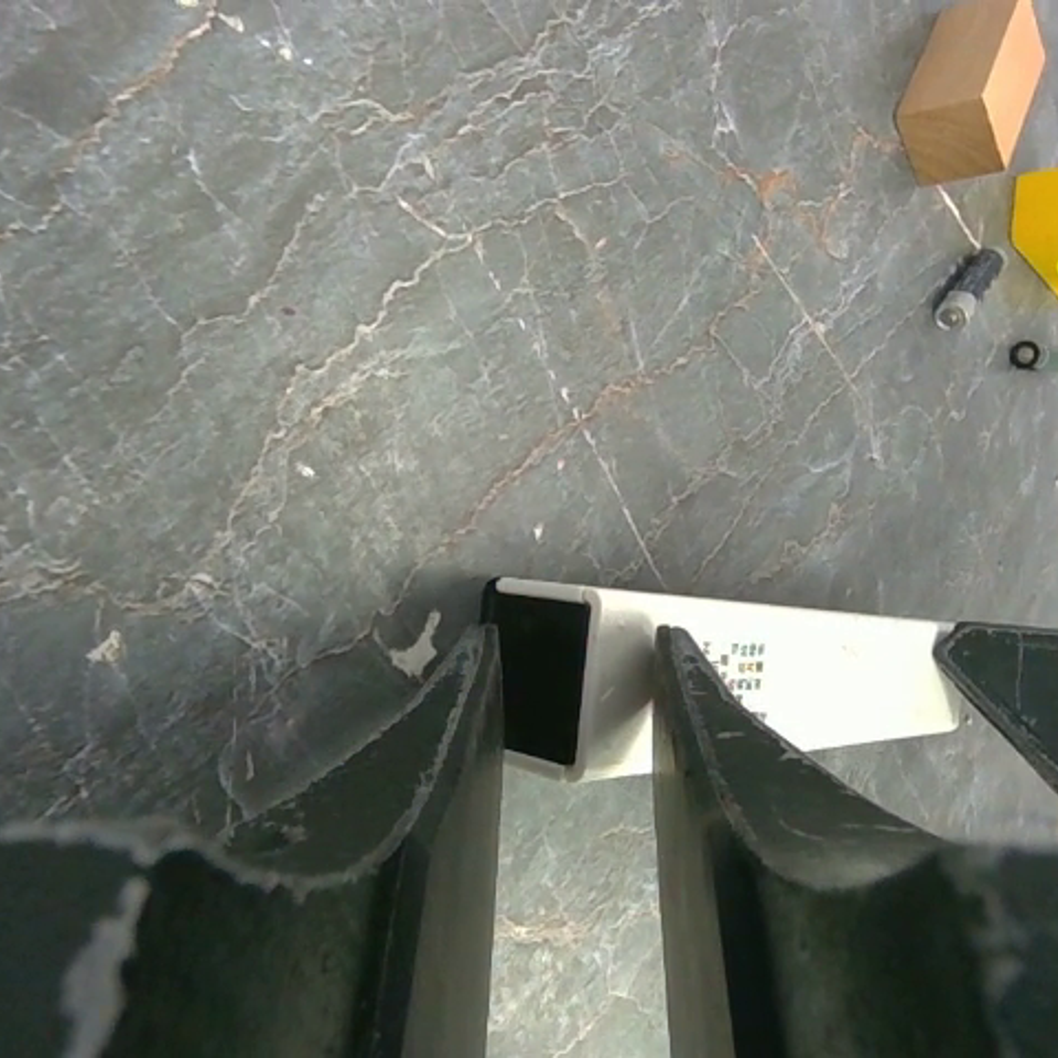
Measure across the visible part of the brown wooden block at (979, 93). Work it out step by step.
Physical size ≈ 3.3 cm
Edge pixels: (914, 69), (1028, 111)
Size in pixels = √((1028 - 914)² + (111 - 69)²) = 121 px
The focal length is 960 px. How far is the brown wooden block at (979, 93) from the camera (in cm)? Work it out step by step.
Depth = focal length · physical size / size in pixels = 960 · 3.3 / 121 = 26.2 cm
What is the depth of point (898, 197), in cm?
26.4
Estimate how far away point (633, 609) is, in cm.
14.4
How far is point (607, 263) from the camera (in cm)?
17.3
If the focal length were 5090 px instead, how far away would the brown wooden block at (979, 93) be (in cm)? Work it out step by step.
Depth = focal length · physical size / size in pixels = 5090 · 3.3 / 121 = 138.8 cm
